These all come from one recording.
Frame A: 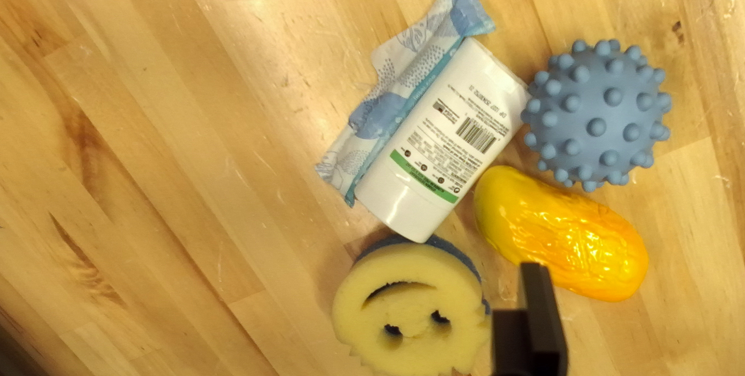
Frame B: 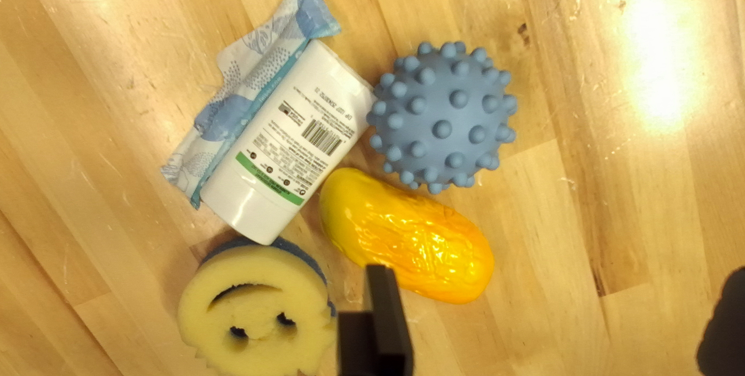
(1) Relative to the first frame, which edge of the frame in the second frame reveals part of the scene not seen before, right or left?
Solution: Right.
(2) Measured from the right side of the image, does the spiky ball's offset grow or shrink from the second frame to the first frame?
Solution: Shrink.
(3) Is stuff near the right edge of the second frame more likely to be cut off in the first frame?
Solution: Yes.
